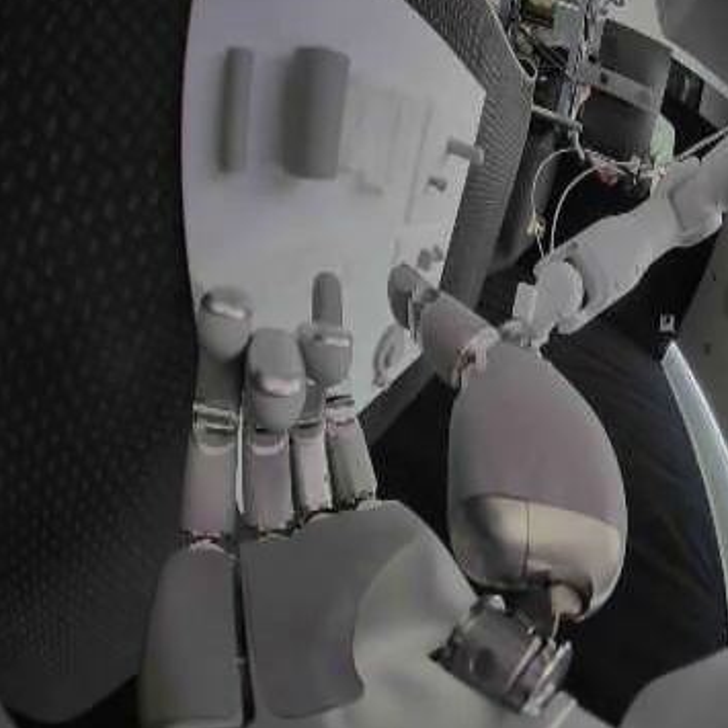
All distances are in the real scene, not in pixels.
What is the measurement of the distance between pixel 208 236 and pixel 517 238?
5.155ft

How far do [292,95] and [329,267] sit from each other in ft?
0.382

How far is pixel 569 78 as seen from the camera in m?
0.645

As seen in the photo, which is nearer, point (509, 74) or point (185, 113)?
point (185, 113)

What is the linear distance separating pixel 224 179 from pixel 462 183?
354 mm

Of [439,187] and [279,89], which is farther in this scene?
[439,187]

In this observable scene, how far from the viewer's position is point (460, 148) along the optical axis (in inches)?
10.35

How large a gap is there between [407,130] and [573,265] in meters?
0.305

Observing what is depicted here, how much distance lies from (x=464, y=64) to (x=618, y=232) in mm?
291

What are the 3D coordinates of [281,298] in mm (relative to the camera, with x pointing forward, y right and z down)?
(201, -62, -39)

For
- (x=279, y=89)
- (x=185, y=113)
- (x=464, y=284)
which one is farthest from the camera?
(x=464, y=284)

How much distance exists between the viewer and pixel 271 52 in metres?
0.109

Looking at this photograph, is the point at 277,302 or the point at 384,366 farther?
the point at 384,366

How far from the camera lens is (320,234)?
8.07 inches

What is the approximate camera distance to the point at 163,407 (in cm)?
15.6

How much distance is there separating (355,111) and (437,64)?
125 mm

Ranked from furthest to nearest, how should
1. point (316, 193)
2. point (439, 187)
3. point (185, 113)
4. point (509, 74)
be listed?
point (509, 74)
point (439, 187)
point (316, 193)
point (185, 113)

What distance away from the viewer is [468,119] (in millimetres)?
294

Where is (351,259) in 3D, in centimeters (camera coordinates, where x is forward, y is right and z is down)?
(24.8, -1.2, -7.8)

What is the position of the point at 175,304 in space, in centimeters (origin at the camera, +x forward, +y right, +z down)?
(13.9, -11.1, -2.6)

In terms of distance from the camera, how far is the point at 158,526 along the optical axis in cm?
18.3

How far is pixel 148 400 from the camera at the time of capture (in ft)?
0.477

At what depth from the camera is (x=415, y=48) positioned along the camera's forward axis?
6.89 inches
